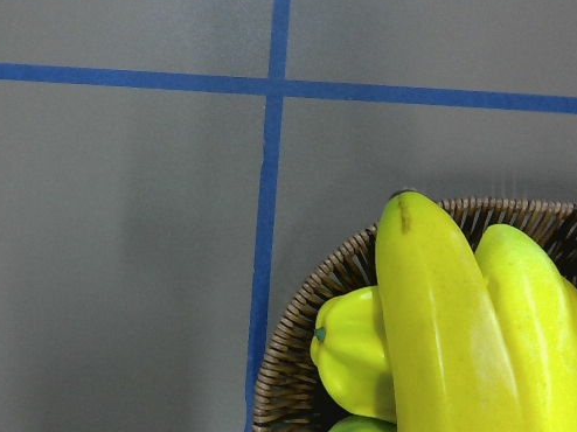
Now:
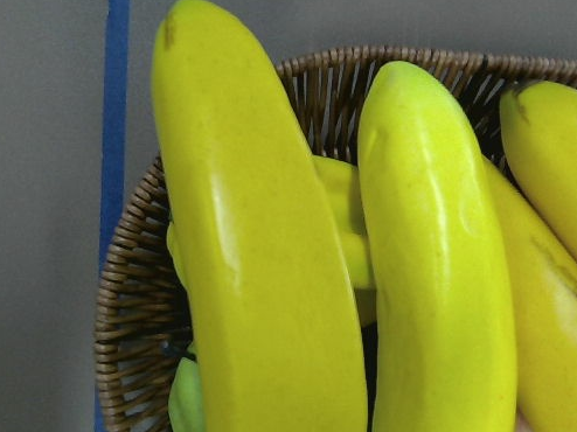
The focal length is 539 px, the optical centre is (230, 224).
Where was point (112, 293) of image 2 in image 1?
[267, 386]
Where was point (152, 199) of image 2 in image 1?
[300, 313]
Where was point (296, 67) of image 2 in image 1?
hidden
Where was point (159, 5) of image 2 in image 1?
[302, 155]
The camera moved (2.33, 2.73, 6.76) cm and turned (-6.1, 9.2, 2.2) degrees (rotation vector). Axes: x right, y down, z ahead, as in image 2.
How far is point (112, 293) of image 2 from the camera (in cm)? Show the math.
In image 1: (267, 386)
Lens distortion: small
Corrected for the turn = (267, 386) rotated by (6.1, -9.2, -2.2) degrees = (185, 325)
Disparity in x = 185 - 112 = 73 px
Pixels from centre = 185 - 230 = -45 px
Depth = (focal length * move right - pixels from centre * move ahead) / disparity = (539 * 2.33 - (-45) * 6.76) / 73 = (1255.87 - (-304.2)) / 73 = 1560.07 / 73 = 21.4 cm
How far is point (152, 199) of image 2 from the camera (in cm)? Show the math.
In image 1: (300, 313)
Lens distortion: small
Corrected for the turn = (300, 313) rotated by (6.1, -9.2, -2.2) degrees = (215, 253)
Disparity in x = 215 - 152 = 63 px
Pixels from centre = 215 - 230 = -15 px
Depth = (focal length * move right - pixels from centre * move ahead) / disparity = (539 * 2.33 - (-15) * 6.76) / 63 = (1255.87 - (-101.4)) / 63 = 1357.27 / 63 = 21.5 cm
